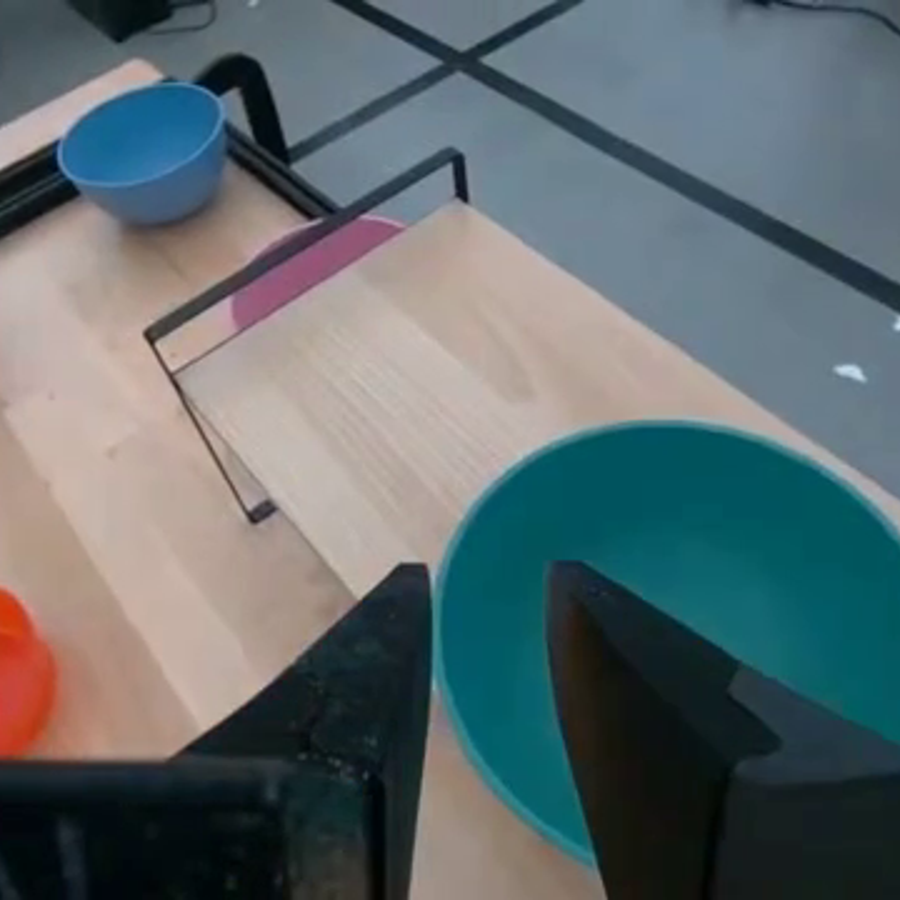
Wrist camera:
How broad is the blue bowl @ x=143, y=146?
Answer: 5.8 in.
Distance between the blue bowl @ x=143, y=146 and the green bowl @ x=698, y=513 please
Answer: 26.1 in.
what is distance of the green bowl @ x=698, y=513 to the camera
Answer: 11.2 in.
